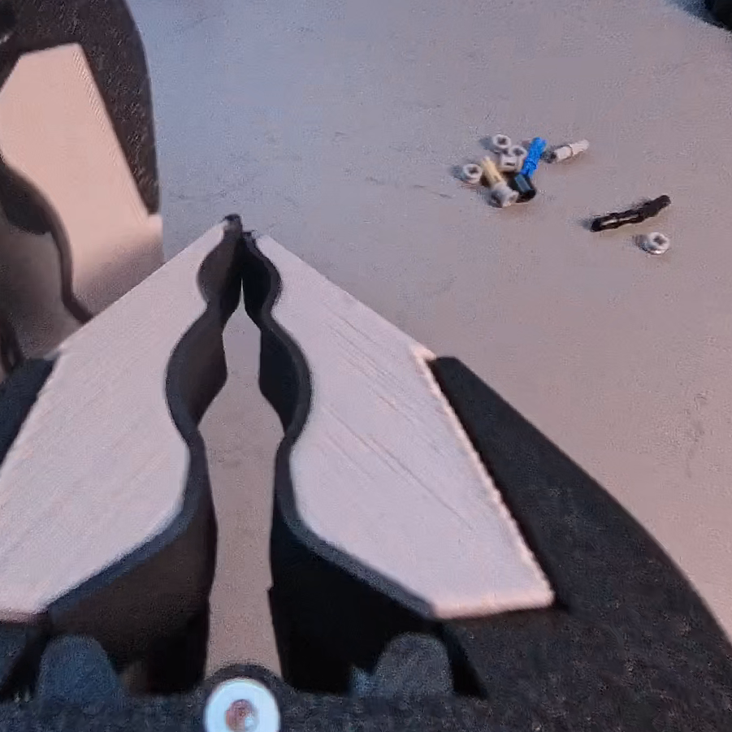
the surface at (191, 274) distance from viewpoint (millimeters): 110
the surface at (372, 452) depth (from camera) (millimeters): 84
the surface at (60, 113) z distance from camera (millimeters): 125
front-most of the surface at (473, 55), the surface at (428, 687): surface at (428, 687)
sensor-to-surface at (78, 610) distance (millimeters): 62
camera-to-surface at (75, 572) distance (millimeters): 65
